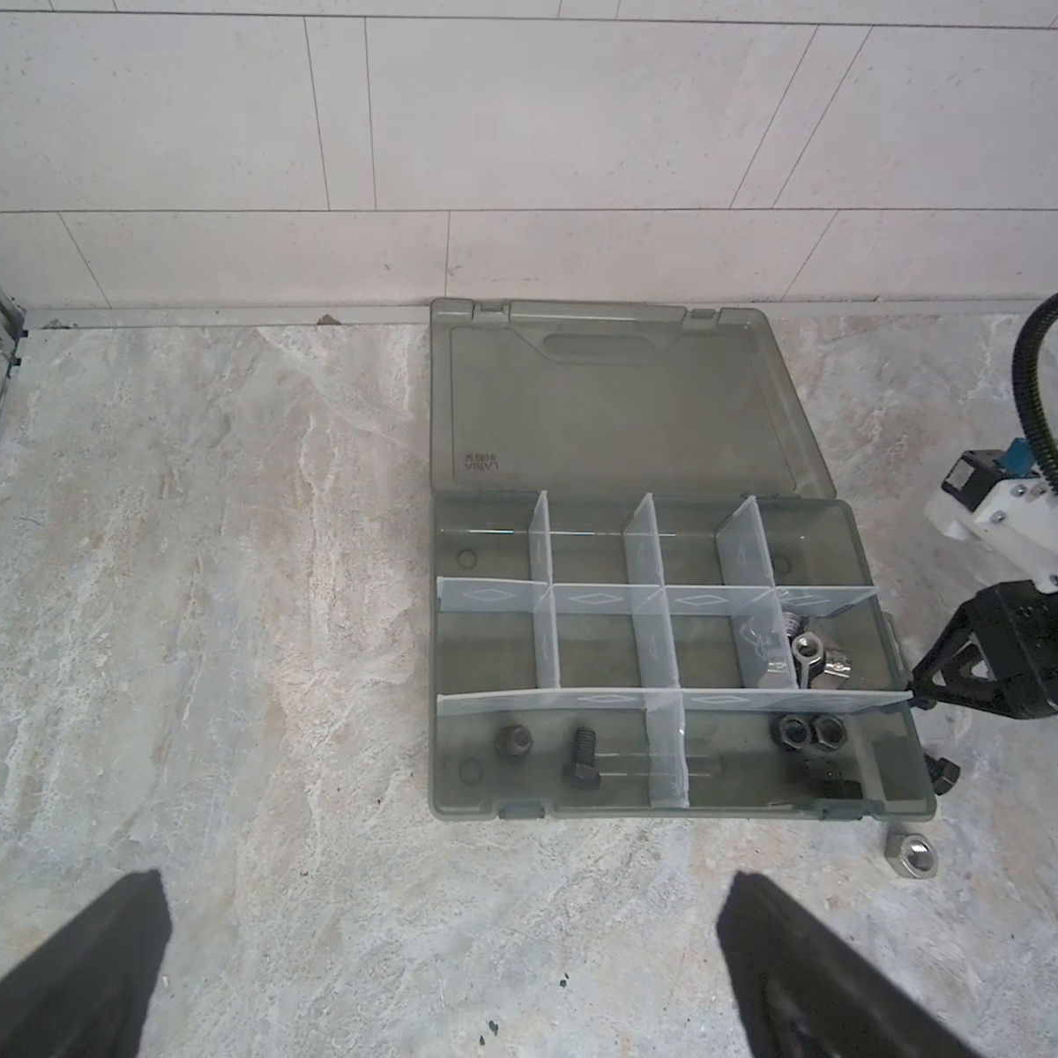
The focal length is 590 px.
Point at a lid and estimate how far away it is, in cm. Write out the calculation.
Position in the image: (586, 398)
Opposite edges: (432, 394), (799, 401)
Apparent size = sqrt((799 - 432)^2 + (401 - 394)^2) = 367 px
Real size: about 30.8 cm
Distance = focal length * real size / apparent size = 590 * 30.8 / 367 = 49.5 cm
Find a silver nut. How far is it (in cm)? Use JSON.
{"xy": [909, 850], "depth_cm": 37.7}
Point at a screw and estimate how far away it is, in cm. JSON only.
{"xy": [580, 773], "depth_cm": 37.1}
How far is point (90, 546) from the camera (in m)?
0.434
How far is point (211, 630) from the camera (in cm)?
41.4
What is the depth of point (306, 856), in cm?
36.4
